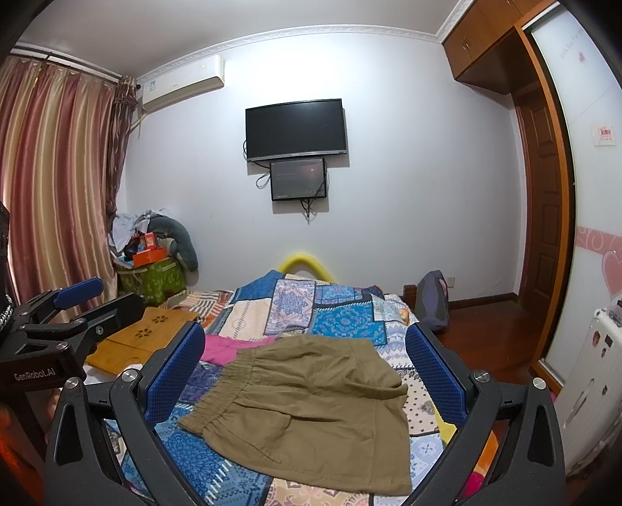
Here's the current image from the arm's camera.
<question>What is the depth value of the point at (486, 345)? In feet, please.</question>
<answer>4.1 feet</answer>
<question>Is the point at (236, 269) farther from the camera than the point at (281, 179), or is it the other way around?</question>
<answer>the point at (236, 269)</answer>
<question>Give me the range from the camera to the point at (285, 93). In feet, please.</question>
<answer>5.1 feet</answer>
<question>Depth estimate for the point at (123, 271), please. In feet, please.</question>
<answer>4.8 feet</answer>
